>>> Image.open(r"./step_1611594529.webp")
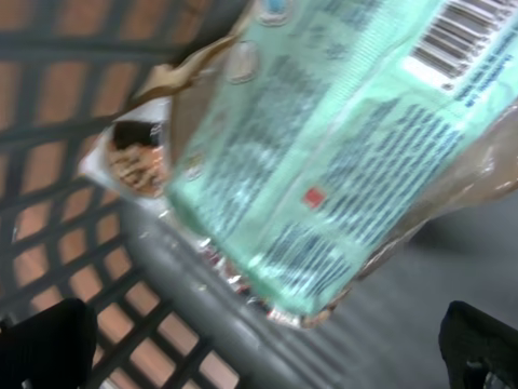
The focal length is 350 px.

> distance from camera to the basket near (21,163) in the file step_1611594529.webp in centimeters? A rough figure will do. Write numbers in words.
Thirteen centimetres
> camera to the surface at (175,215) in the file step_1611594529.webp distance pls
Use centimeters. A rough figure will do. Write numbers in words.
Fourteen centimetres
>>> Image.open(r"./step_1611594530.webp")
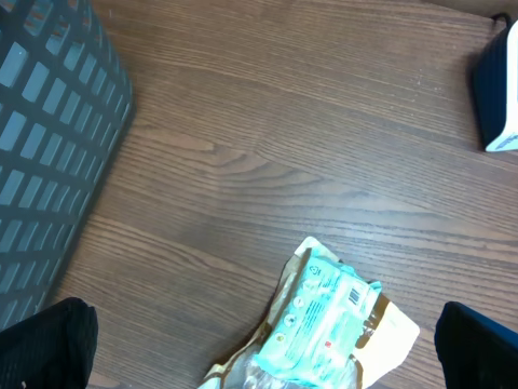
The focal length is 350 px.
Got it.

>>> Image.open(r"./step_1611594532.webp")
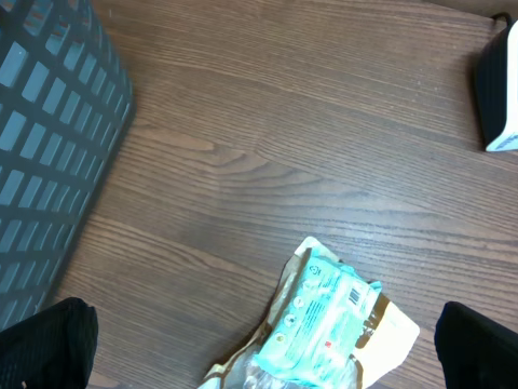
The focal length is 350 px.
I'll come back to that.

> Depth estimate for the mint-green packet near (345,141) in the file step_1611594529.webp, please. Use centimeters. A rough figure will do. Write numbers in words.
Ten centimetres
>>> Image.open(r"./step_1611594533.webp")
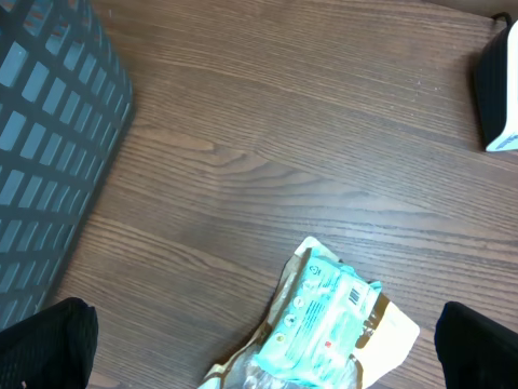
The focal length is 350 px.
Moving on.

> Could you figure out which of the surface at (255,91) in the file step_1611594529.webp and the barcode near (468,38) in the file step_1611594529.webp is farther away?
The surface at (255,91) in the file step_1611594529.webp
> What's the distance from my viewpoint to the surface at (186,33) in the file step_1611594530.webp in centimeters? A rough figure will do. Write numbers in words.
Forty-five centimetres
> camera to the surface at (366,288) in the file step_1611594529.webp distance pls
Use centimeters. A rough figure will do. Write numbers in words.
Eighteen centimetres
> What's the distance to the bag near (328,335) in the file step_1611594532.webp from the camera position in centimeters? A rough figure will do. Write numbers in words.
Thirty-three centimetres
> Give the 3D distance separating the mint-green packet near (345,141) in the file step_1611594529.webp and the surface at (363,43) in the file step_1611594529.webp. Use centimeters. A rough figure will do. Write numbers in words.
Three centimetres
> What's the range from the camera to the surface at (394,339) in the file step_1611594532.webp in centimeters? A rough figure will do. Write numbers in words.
Thirty-six centimetres
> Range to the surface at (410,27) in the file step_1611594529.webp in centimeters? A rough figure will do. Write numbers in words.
Nine centimetres
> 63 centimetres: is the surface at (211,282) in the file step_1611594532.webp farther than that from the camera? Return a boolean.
False
